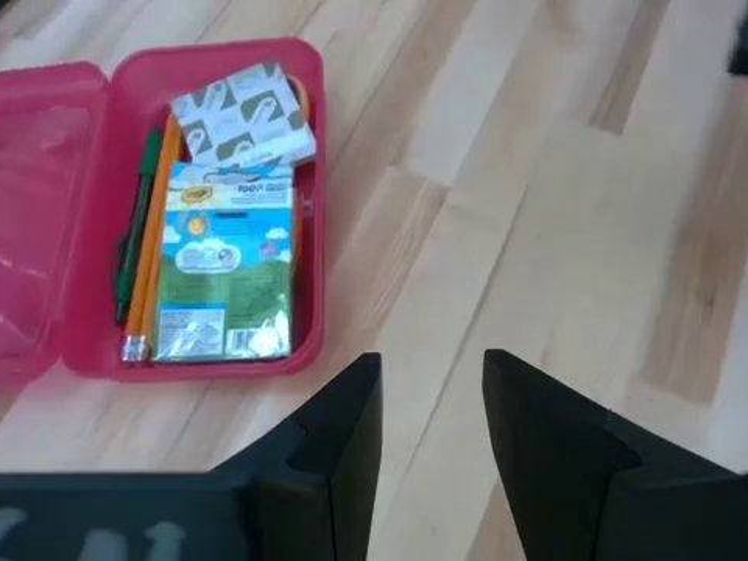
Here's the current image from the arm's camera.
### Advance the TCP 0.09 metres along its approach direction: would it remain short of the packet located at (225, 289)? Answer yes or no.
Yes

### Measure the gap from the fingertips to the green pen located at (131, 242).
26.0 centimetres

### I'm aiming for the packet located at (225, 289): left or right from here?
Left

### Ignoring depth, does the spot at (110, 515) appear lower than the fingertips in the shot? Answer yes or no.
Yes

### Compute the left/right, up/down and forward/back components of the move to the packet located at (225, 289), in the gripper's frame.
9.4 centimetres to the left, 3.7 centimetres down, 15.2 centimetres forward

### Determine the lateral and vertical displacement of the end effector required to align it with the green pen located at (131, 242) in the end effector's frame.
16.5 centimetres to the left, 2.4 centimetres down

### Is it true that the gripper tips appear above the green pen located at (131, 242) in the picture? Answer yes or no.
No

